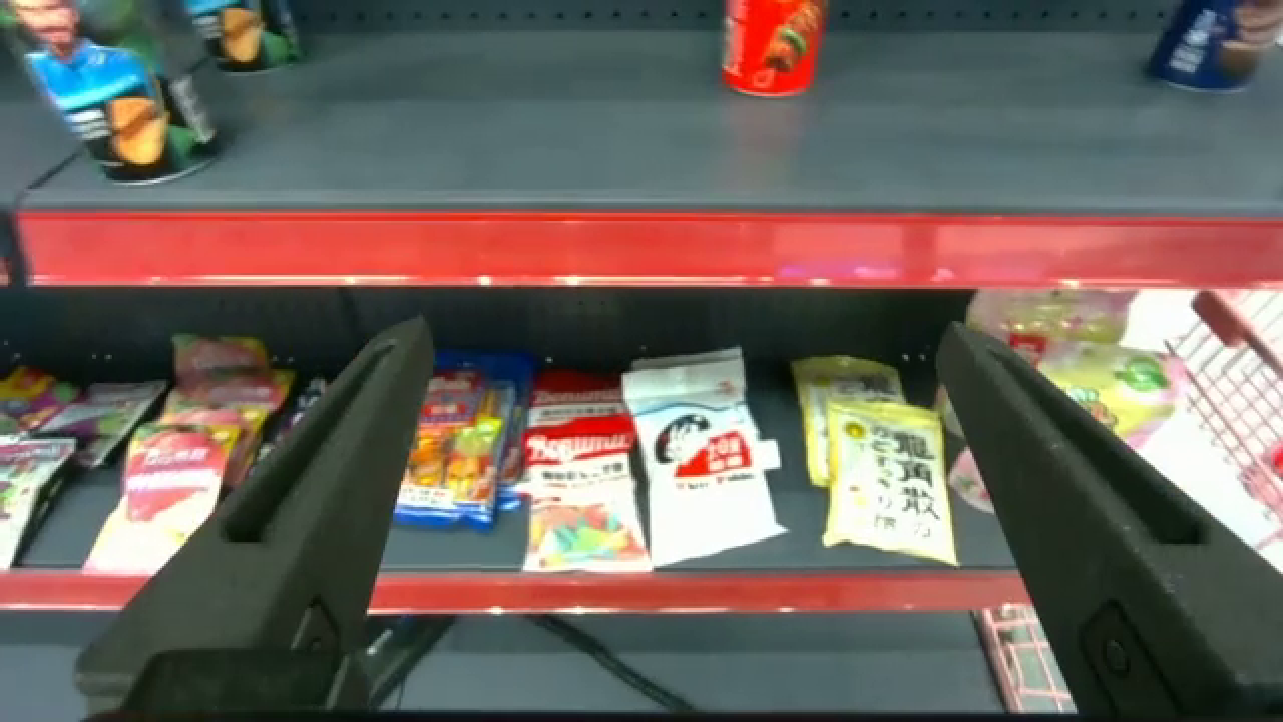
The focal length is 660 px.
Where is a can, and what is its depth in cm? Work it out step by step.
Location: (105, 71)
Endpoints: (58, 112), (166, 46)
Size in pixels = sqrt((166 - 58)^2 + (112 - 46)^2) = 127 px
Actual size ≈ 6.6 cm
Depth = focal length * actual size / size in pixels = 660 * 6.6 / 127 = 34.3 cm
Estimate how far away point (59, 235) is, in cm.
36.4
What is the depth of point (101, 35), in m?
0.332
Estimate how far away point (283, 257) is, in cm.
36.6
